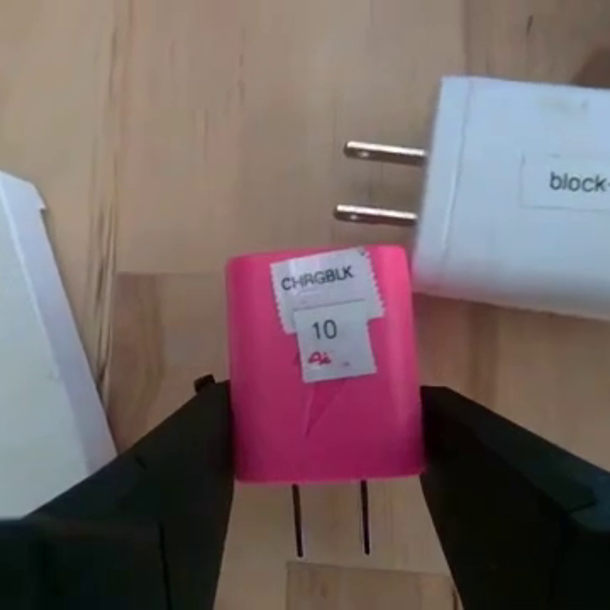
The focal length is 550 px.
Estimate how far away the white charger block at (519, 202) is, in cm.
9.4
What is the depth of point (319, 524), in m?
0.119
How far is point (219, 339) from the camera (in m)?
0.126
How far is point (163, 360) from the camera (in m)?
0.127
